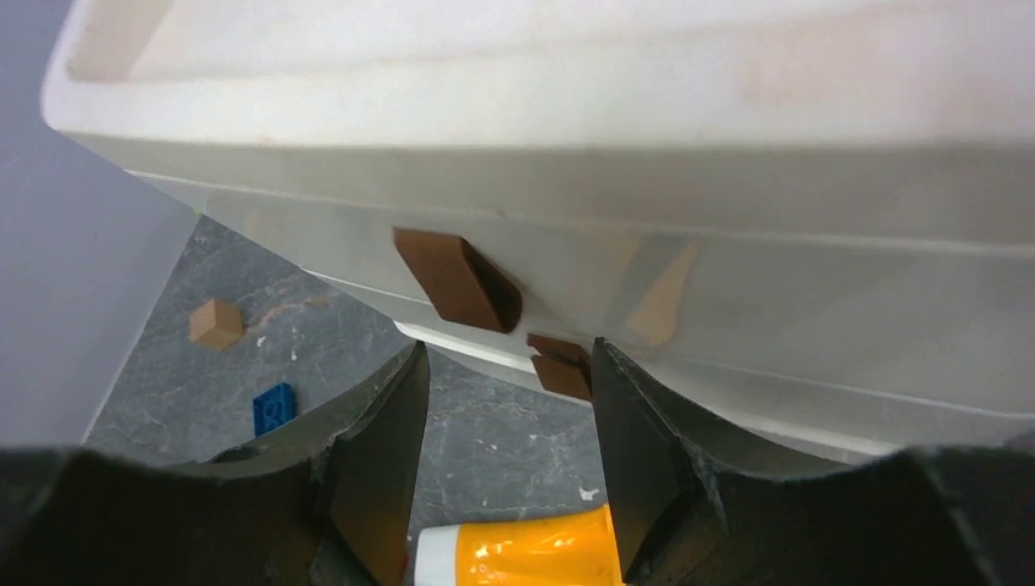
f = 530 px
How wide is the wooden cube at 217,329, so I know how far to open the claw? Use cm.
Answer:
5 centimetres
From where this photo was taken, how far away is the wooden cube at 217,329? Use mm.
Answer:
447 millimetres
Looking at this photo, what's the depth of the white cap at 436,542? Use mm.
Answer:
296 millimetres
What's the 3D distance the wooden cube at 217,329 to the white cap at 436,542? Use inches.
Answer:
11 inches
